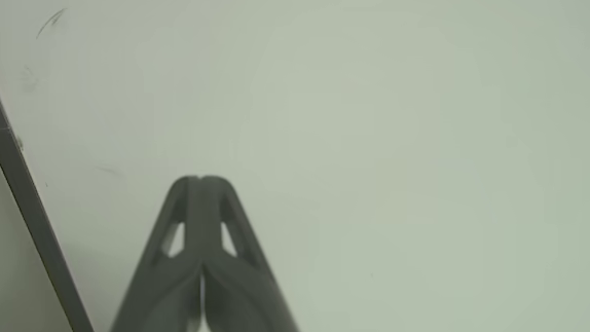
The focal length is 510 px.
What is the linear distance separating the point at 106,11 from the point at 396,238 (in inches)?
22.54

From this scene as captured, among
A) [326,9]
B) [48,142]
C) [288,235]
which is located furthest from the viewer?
[288,235]

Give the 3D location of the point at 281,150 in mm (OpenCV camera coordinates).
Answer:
(-21, -23, 767)

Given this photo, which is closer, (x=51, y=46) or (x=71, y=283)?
(x=51, y=46)

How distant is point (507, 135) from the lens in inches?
29.87

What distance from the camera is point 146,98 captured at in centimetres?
70.8

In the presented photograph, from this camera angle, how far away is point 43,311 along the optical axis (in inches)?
34.68

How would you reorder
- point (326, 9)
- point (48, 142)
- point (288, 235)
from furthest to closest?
point (288, 235) → point (48, 142) → point (326, 9)

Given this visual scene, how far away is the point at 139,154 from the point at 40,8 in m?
0.262

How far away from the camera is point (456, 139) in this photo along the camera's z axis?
76.2 centimetres

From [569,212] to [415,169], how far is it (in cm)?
24.8

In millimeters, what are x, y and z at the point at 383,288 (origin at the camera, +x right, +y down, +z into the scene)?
(150, 210, 930)

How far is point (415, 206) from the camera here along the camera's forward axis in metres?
0.829

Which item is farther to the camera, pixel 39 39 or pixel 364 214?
pixel 364 214

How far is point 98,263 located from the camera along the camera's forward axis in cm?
89.5

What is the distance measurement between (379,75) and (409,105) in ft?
0.209

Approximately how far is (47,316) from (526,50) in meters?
0.885

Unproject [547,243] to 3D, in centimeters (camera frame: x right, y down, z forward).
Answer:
(39.1, 11.8, 86.9)

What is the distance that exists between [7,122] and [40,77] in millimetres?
105

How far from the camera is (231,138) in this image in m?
0.752

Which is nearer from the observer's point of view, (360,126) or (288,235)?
(360,126)

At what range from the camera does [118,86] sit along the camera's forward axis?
2.284 feet

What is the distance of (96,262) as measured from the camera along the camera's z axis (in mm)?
892
